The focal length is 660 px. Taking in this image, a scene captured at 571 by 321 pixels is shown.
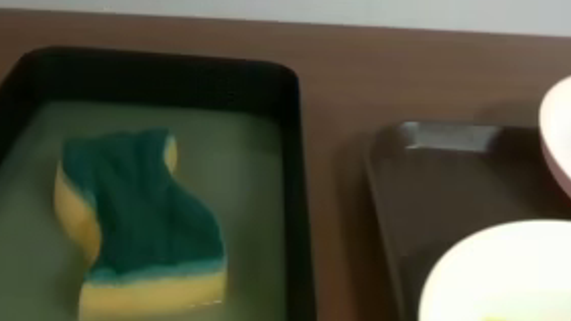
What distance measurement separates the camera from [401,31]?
629 mm

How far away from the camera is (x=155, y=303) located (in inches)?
12.29

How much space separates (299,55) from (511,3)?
22.2 centimetres

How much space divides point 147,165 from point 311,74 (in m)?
0.213

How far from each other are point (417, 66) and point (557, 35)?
0.600ft

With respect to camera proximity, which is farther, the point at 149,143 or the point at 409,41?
the point at 409,41

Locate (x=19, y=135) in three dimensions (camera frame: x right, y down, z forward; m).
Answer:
(-0.173, -0.017, 0.420)

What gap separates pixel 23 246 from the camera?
1.118 ft

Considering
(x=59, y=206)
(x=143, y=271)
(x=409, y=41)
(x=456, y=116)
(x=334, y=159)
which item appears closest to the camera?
(x=143, y=271)

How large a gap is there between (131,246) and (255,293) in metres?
0.066

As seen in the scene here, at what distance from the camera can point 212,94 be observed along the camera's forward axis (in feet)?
1.481

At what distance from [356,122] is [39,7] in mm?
324

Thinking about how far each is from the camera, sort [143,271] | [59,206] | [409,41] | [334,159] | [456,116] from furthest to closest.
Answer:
[409,41], [456,116], [334,159], [59,206], [143,271]

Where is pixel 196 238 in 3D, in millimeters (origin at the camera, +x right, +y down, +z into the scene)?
(-44, 38, 326)

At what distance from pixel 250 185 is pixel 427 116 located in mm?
167

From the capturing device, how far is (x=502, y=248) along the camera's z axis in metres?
0.356

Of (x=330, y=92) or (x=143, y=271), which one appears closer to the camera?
(x=143, y=271)

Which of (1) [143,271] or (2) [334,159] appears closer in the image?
(1) [143,271]

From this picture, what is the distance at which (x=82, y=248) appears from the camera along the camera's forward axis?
1.134ft

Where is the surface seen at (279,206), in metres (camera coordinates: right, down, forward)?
(-0.004, 0.026, 0.391)

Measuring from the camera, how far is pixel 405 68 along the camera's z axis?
563 millimetres

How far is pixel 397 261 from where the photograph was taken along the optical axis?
1.200 ft

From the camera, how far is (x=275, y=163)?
425mm
